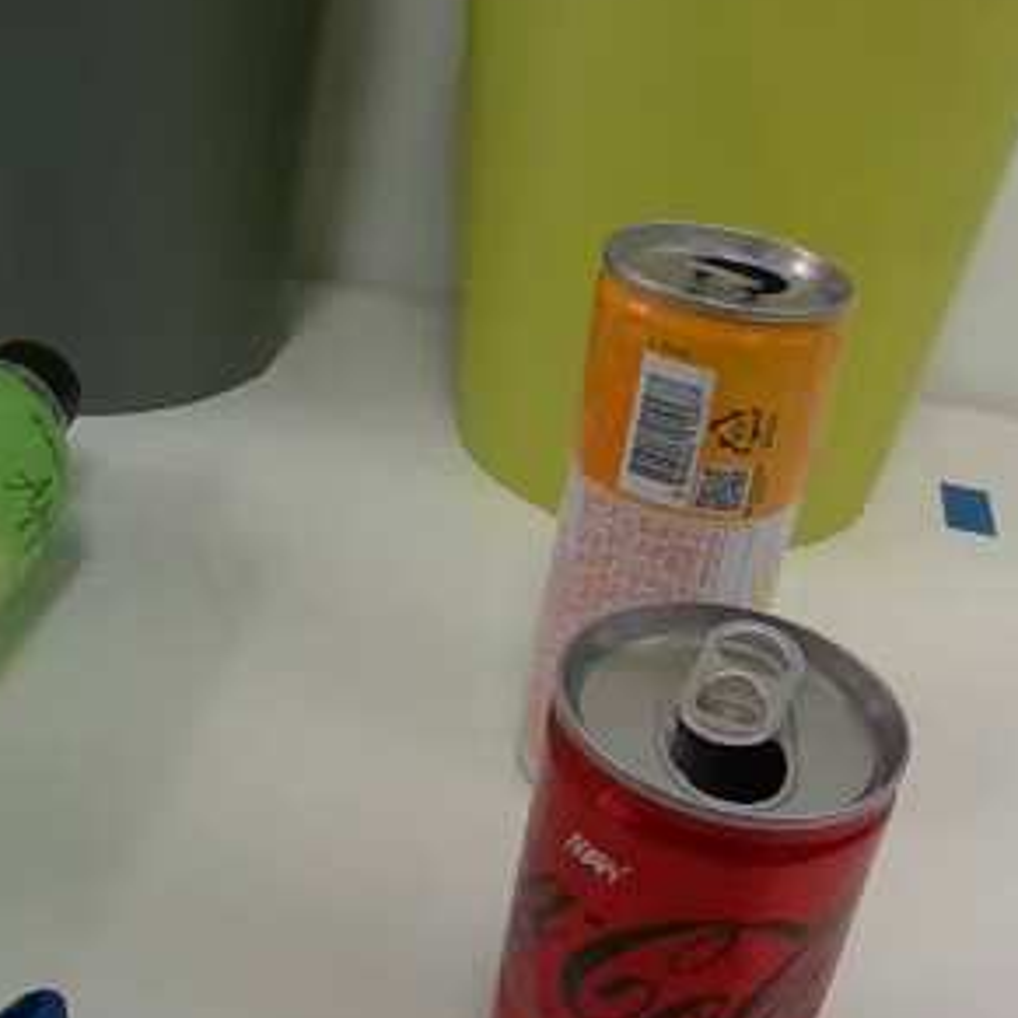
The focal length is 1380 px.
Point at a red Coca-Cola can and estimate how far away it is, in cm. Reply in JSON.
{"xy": [697, 844], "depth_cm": 18.2}
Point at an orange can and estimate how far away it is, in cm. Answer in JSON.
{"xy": [704, 386], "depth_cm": 26.5}
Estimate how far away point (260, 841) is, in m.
0.31
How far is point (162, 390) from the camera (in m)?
0.48
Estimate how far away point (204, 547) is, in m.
0.41
